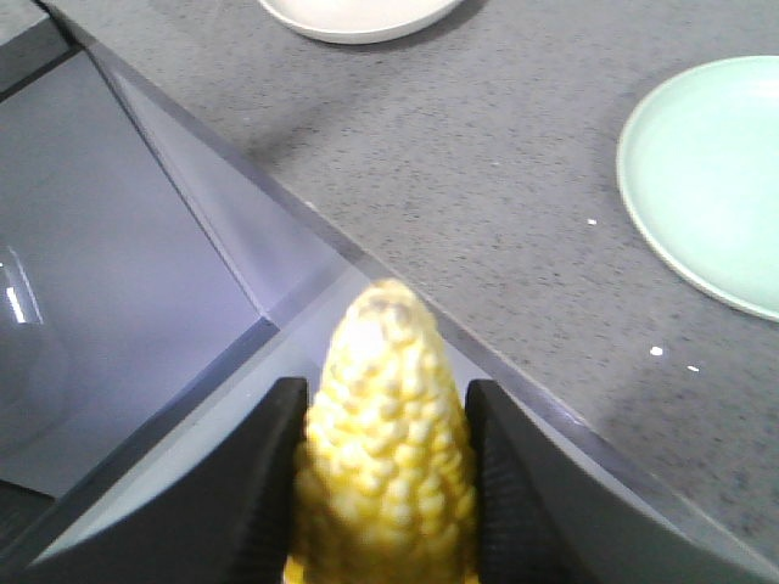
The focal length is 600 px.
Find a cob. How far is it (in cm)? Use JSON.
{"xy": [385, 493], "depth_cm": 9.0}
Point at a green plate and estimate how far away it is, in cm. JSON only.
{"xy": [699, 142], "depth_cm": 38.6}
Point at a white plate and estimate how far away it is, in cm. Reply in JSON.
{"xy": [331, 21], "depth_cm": 48.8}
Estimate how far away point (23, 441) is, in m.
0.913
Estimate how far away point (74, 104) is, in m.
0.654
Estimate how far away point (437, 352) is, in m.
0.091
